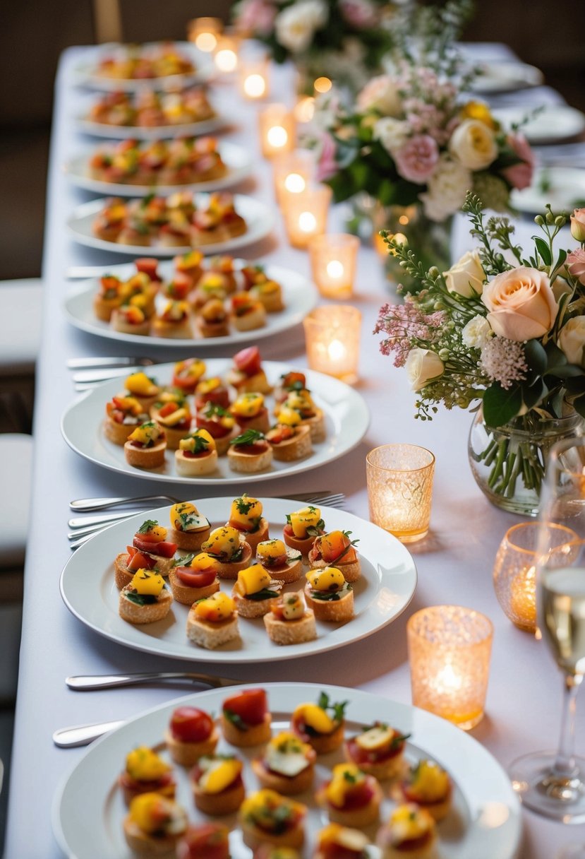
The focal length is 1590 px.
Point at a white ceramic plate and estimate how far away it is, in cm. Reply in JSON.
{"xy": [255, 643], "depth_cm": 119.2}
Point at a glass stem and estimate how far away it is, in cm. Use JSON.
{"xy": [568, 727], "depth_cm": 104.9}
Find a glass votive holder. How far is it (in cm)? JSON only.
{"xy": [450, 662], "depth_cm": 109.5}
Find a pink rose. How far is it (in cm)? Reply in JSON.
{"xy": [520, 304], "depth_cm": 119.5}
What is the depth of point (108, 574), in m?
1.274
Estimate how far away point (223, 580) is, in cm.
127.8
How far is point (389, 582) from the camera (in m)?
1.241
